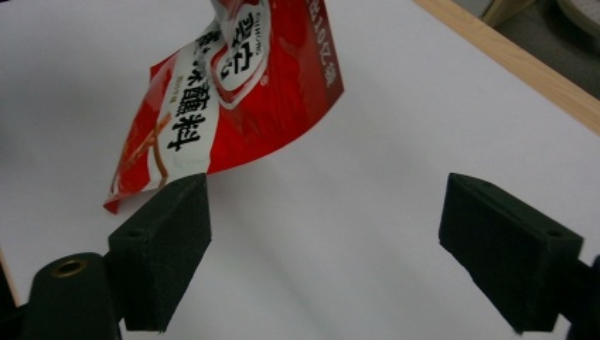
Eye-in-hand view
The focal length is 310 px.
3D distance between point <262, 214> and point <398, 278> (centimetres): 11.4
distance from camera to point <398, 278> (centimetres): 23.0
point <279, 296> observed depth (centimetres): 21.7
estimated depth of point <525, 278> (centimetres): 6.9
sensor-to-point <270, 167> distance (centimetres): 26.6
point <479, 30> or point <563, 46> in front: point <479, 30>
depth to point <262, 214> (centimetres): 24.4
range point <525, 278> to point <563, 46> (centimetres): 182.6
